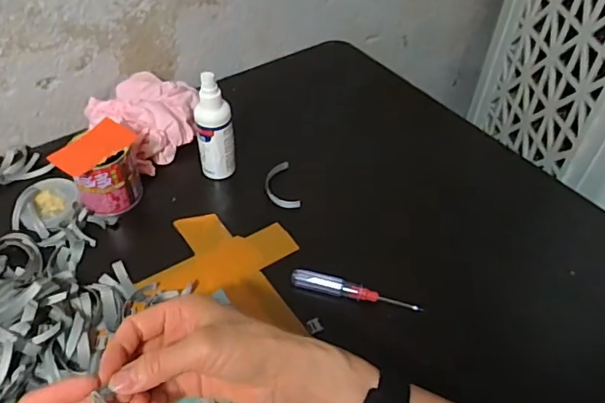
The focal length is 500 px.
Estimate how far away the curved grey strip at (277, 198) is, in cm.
57.7
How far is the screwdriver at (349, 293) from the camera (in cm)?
47.1
